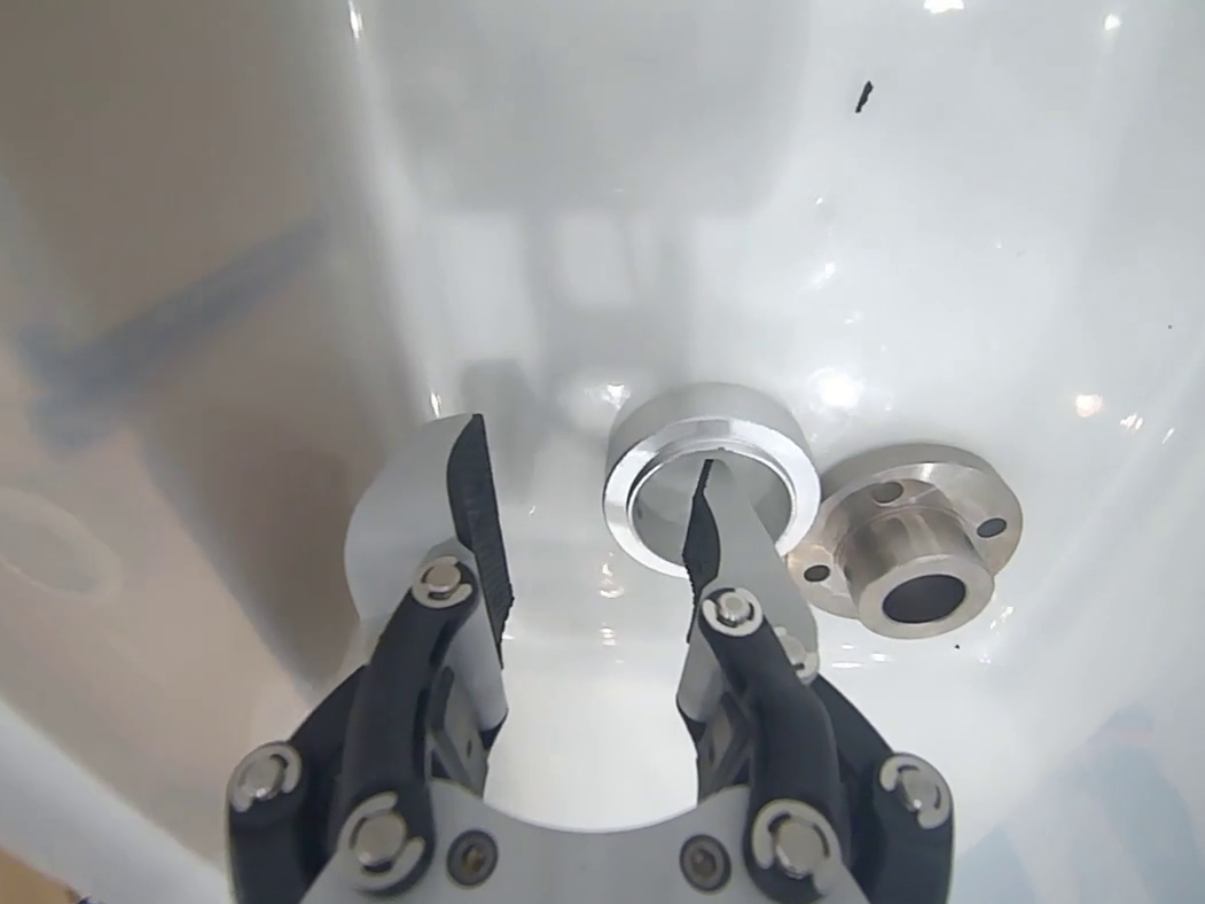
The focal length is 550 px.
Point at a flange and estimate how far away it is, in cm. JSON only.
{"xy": [908, 543], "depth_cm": 12.0}
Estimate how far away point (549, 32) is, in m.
0.09
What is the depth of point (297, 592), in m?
0.10
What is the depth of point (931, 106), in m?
0.09
